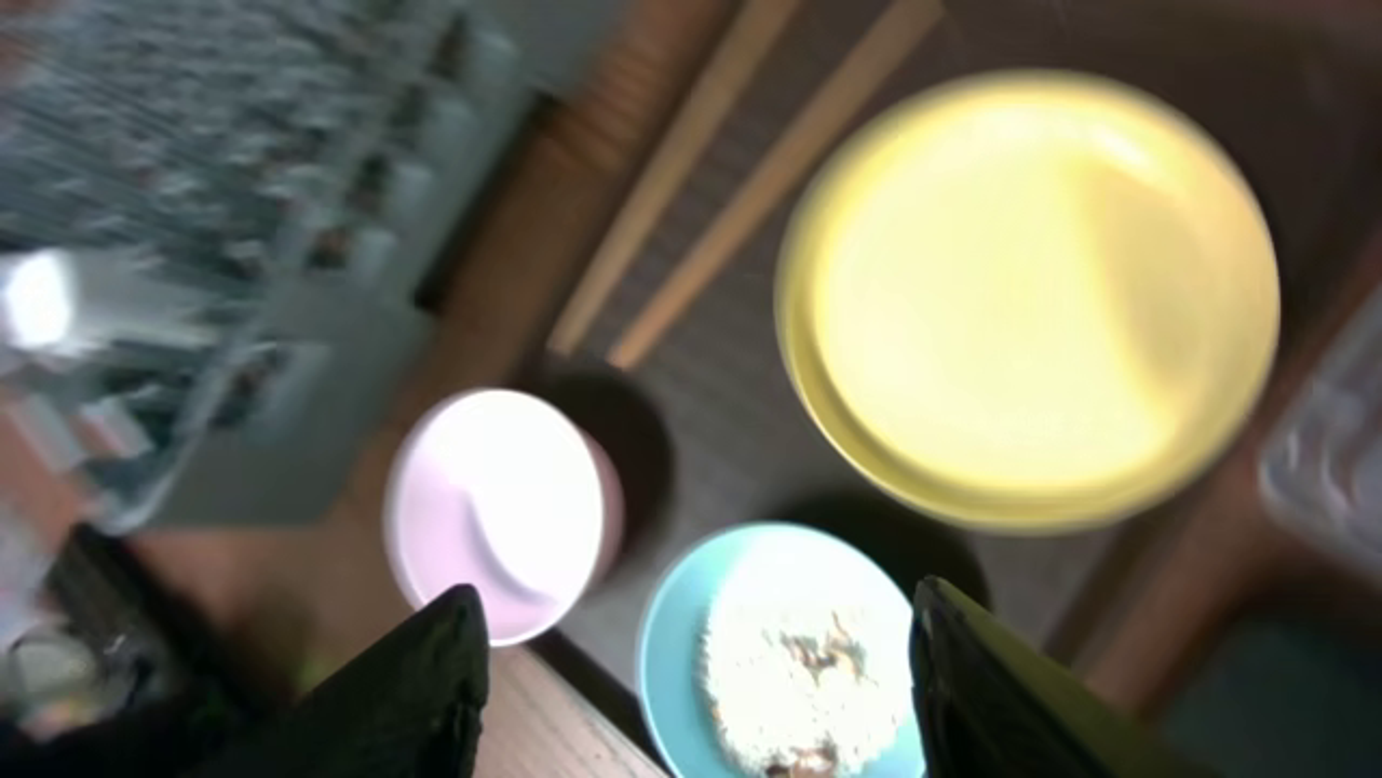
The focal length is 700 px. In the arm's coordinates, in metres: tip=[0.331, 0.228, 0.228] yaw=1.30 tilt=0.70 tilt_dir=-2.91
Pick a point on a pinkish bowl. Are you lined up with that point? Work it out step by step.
Pinkish bowl: at (506, 498)
Going straight down, the gripper lands at: (870, 556)
Offset right in the image ≈ -0.198 m
Offset up in the image ≈ 0.022 m
Image right, in the arm's axes = (cos(yaw), sin(yaw)) = (cos(1.30), sin(1.30)) = (0.267, 0.964)
Image up, in the arm's axes = (-sin(yaw), cos(yaw)) = (-0.964, 0.267)
Move = offset right · image right + offset up · image up = -0.198 · (0.267, 0.964) + 0.022 · (-0.964, 0.267) = (-0.074, -0.185) m
Goal = tip + move = (0.331, 0.228) + (-0.074, -0.185) = (0.257, 0.043) m
Distance to move = √((-0.074)² + (-0.185)²) = 0.199 m
Lined up (within 0.02 m)? 0.199 ≥ 0.02, so no
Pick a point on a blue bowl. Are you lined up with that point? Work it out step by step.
Blue bowl: at (784, 550)
Going straight down, the gripper lands at: (870, 556)
Offset right in the image ≈ -0.038 m
Offset up in the image ≈ 0.001 m
Image right, in the arm's axes = (cos(yaw), sin(yaw)) = (cos(1.30), sin(1.30)) = (0.267, 0.964)
Image up, in the arm's axes = (-sin(yaw), cos(yaw)) = (-0.964, 0.267)
Move = offset right · image right + offset up · image up = -0.038 · (0.267, 0.964) + 0.001 · (-0.964, 0.267) = (-0.011, -0.036) m
Goal = tip + move = (0.331, 0.228) + (-0.011, -0.036) = (0.320, 0.192) m
Distance to move = √((-0.011)² + (-0.036)²) = 0.038 m
Lined up (within 0.02 m)? 0.038 ≥ 0.02, so no
